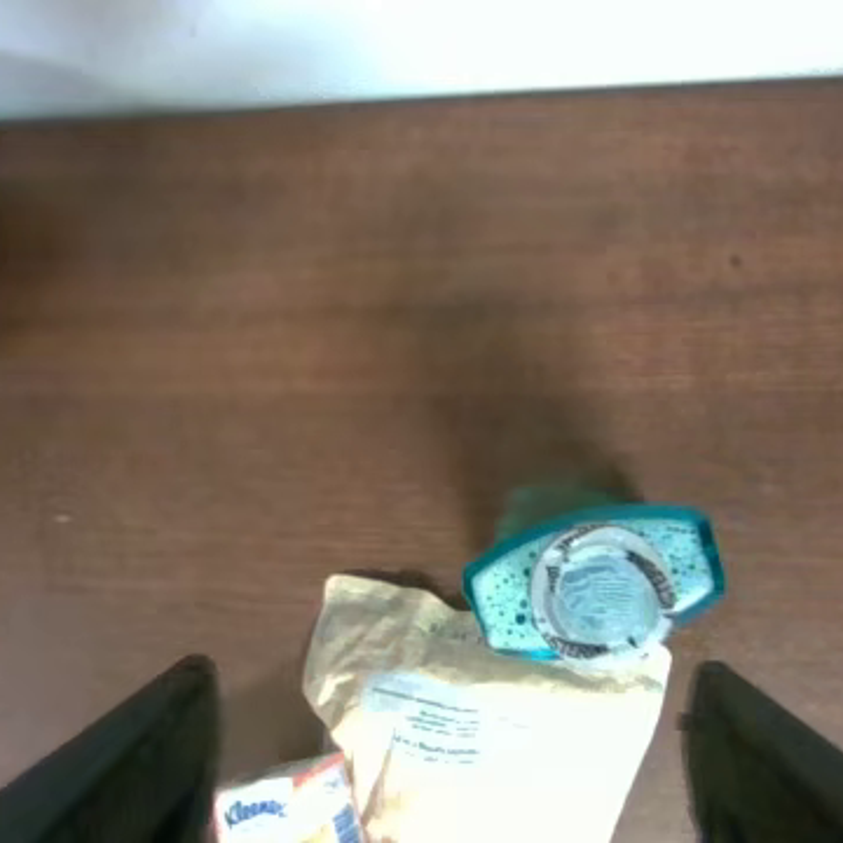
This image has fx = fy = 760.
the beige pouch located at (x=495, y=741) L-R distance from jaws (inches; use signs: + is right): 0.7
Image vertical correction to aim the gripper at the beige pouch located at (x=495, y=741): down
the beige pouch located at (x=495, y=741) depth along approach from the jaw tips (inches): 5.7
